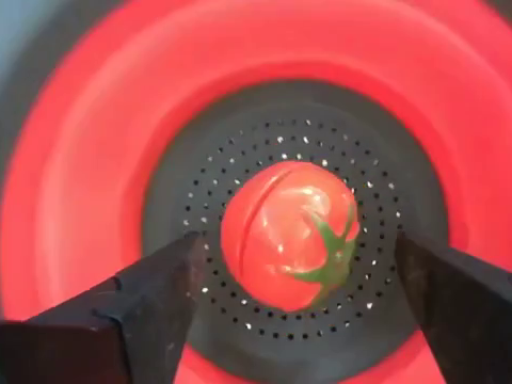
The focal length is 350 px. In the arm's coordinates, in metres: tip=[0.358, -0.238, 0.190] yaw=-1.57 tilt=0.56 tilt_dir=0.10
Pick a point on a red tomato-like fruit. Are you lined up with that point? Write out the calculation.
Red tomato-like fruit: at (306, 202)
Spot straight below the gripper: (306, 252)
Gap right in the image ≈ 0.001 m
Gap up in the image ≈ 0.020 m
Image right, in the arm's axes = (cos(yaw), sin(yaw)) = (cos(-1.57), sin(-1.57)) = (0.001, -1.000)
Image up, in the arm's axes = (-sin(yaw), cos(yaw)) = (1.000, 0.001)
Move = gap right · image right + gap up · image up = 0.001 · (0.001, -1.000) + 0.020 · (1.000, 0.001) = (0.020, -0.001) m
Target = tip + move = (0.358, -0.238) + (0.020, -0.001) = (0.378, -0.239) m
Length of the move = √(0.020² + (-0.001)²) = 0.02002 m
Lined up (within 0.02 m)? 0.02002 ≥ 0.02, so no
